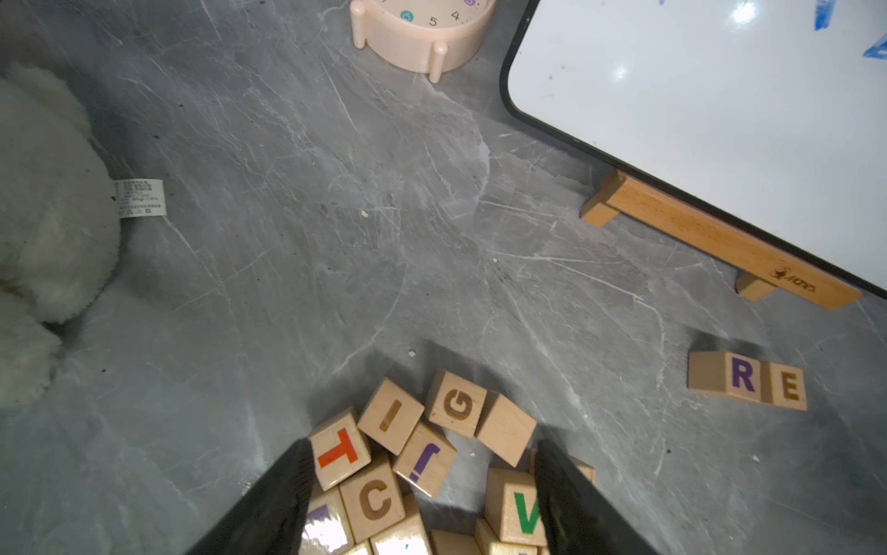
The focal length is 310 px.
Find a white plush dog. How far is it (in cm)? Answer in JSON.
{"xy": [69, 212], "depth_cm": 16.6}
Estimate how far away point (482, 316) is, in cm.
23.5
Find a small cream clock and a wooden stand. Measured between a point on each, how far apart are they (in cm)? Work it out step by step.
Small cream clock: pixel (426, 35), depth ~ 23.7 cm
Wooden stand: pixel (771, 267), depth ~ 22.2 cm
Gap in the image plane ~ 29.8 cm
Depth gap = 23.7 - 22.2 = 1.5 cm
Straight-line distance = sqrt(gap in the image plane**2 + depth gap**2) = sqrt(29.8**2 + 1.5**2) = 29.8 cm
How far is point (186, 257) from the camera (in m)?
0.210
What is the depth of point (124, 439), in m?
0.184
